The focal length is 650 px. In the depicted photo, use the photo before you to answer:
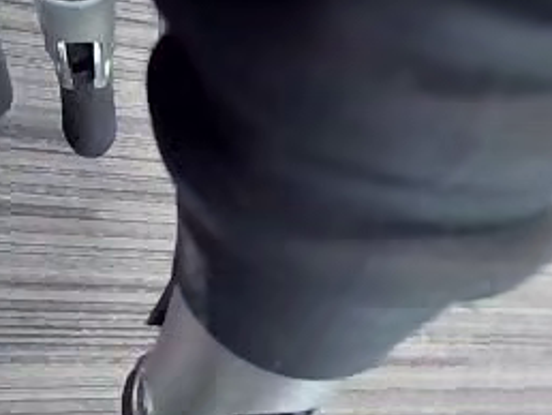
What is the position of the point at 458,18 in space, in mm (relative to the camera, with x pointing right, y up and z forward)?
(15, 15, 57)

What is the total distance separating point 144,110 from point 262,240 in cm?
52.1

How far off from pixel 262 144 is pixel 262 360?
27mm

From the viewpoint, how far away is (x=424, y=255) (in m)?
0.07

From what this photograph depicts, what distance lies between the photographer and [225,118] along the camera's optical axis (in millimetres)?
66

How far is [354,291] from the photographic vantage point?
0.231ft

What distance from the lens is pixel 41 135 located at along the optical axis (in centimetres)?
53.5

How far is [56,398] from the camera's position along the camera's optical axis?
0.54 meters

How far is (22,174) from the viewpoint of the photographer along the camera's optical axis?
529 millimetres

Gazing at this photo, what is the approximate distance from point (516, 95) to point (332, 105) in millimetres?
16

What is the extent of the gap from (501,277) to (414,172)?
23 millimetres

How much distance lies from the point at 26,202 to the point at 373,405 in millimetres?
412

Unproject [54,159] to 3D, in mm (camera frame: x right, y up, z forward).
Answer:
(-194, 42, 542)

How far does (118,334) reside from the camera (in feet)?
1.86

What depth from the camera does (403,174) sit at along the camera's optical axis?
6.5cm

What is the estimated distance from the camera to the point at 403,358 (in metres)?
0.71

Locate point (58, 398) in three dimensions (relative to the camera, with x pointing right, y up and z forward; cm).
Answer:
(-19.3, -17.1, 54.5)

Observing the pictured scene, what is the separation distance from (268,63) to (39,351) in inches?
21.21
